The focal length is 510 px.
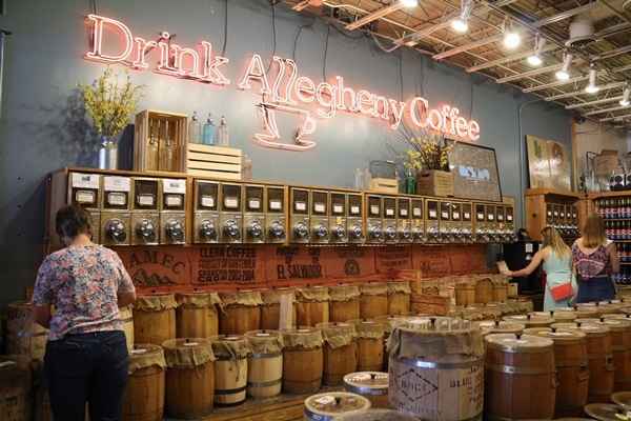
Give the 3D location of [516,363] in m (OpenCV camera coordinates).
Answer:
(0.85, 0.65, 2.16)

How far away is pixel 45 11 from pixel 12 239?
1.77m

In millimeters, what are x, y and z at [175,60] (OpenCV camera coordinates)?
(-1238, -1322, 4520)

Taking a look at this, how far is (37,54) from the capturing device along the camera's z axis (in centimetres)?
391

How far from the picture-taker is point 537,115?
8914 millimetres

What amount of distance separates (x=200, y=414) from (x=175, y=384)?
0.26 m

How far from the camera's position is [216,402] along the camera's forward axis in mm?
3619

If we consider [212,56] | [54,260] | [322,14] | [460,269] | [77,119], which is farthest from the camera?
[460,269]

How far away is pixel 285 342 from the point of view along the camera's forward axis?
3.97 metres

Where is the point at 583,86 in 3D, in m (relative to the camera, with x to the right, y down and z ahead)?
(4.52, -2.09, 8.66)

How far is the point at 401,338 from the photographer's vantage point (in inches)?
79.7

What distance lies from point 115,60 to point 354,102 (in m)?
2.70

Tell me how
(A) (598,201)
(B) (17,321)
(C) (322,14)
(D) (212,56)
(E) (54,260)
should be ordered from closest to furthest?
(E) (54,260) < (B) (17,321) < (D) (212,56) < (C) (322,14) < (A) (598,201)

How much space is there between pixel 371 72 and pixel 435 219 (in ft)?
6.32

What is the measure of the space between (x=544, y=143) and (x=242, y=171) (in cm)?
633

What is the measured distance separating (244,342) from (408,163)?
3.47 meters

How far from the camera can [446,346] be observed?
6.34ft

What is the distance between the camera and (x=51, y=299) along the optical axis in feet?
9.07

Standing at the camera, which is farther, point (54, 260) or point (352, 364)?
point (352, 364)

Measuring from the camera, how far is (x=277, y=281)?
16.4 ft

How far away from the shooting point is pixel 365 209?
5.29 meters

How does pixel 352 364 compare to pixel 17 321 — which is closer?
pixel 17 321

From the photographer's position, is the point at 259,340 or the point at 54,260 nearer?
the point at 54,260
